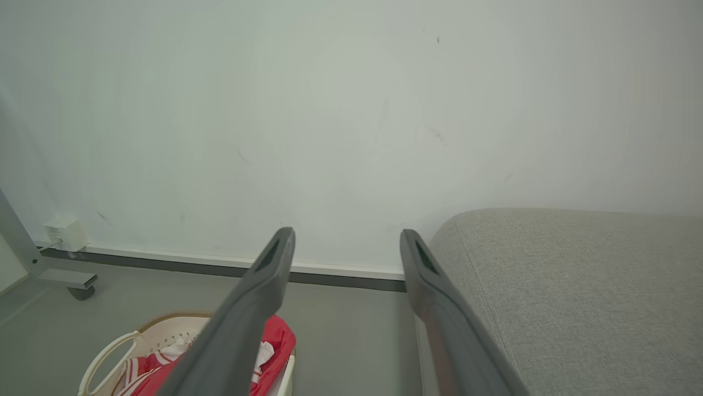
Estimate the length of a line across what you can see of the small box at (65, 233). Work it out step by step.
Physical span ≈ 11.1 cm
Edges: (57, 217), (75, 250)
Span in the image = sqrt((75 - 57)^2 + (250 - 217)^2) = 38 px
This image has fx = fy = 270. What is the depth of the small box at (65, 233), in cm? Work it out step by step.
Depth = focal length * physical span / span in the image = 270 * 11.1 / 38 = 78.9 cm
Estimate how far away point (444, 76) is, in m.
0.483
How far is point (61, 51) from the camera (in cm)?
53.6
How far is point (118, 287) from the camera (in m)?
0.756
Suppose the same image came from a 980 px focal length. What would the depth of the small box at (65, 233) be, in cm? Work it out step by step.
Depth = focal length * physical span / span in the image = 980 * 11.1 / 38 = 286.3 cm
